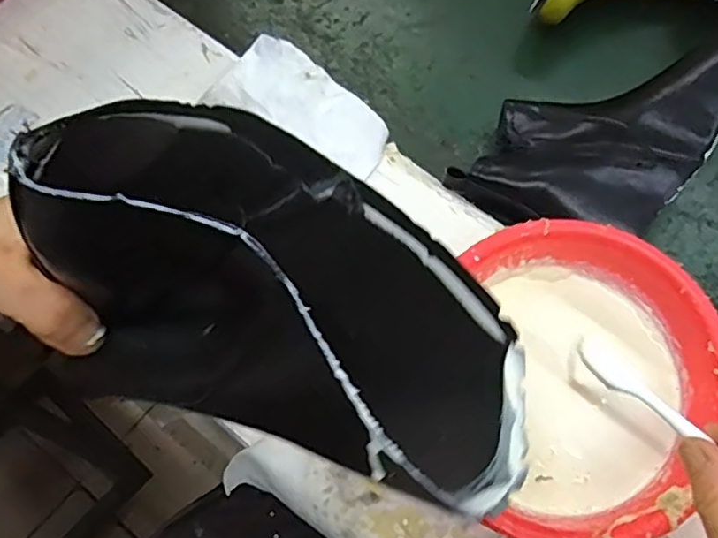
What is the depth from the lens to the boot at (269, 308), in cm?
25.6
